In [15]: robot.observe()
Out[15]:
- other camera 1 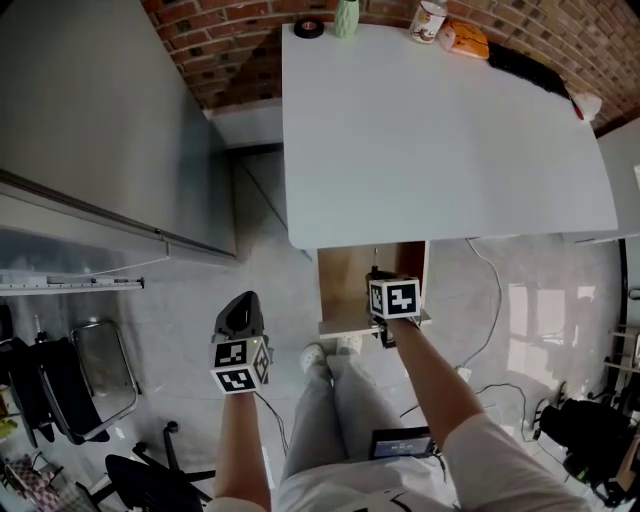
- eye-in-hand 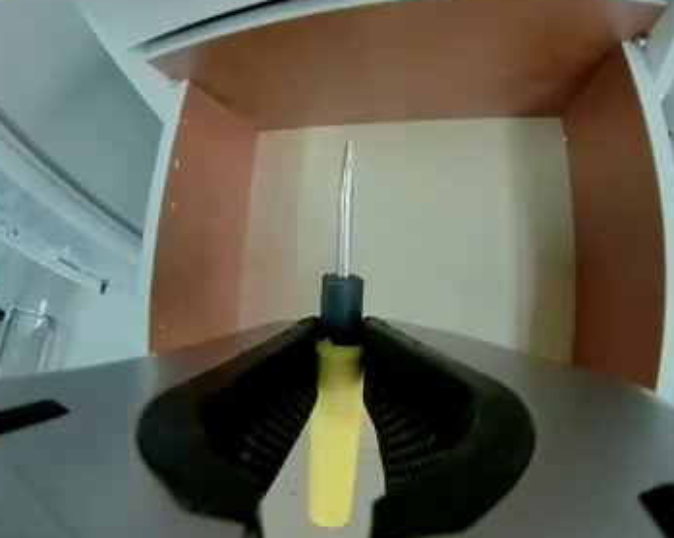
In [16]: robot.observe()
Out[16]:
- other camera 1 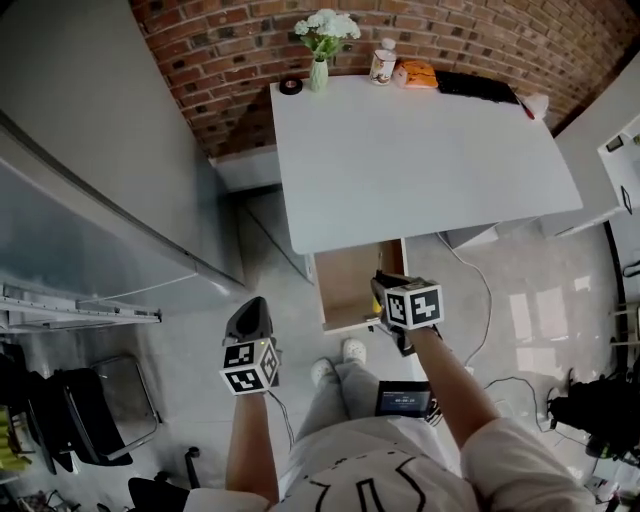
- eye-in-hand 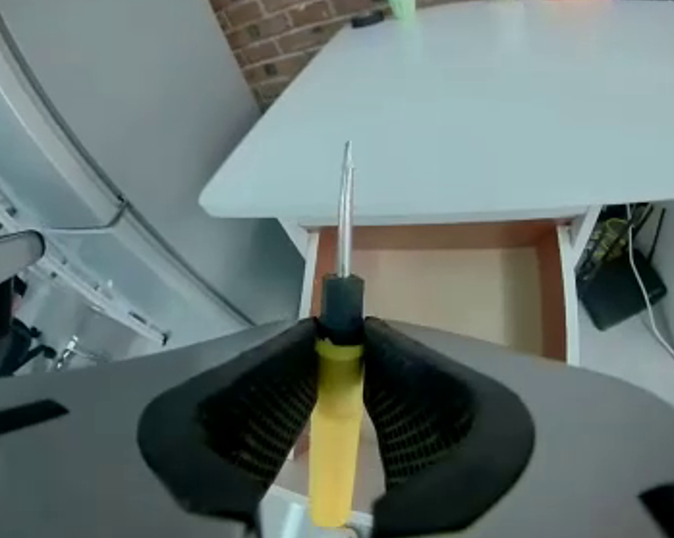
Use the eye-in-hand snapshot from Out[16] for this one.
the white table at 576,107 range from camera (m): 0.174
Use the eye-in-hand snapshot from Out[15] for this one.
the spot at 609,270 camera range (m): 0.141
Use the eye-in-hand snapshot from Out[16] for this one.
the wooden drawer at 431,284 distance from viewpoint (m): 0.399
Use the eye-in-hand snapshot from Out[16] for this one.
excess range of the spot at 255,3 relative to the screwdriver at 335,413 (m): 0.399
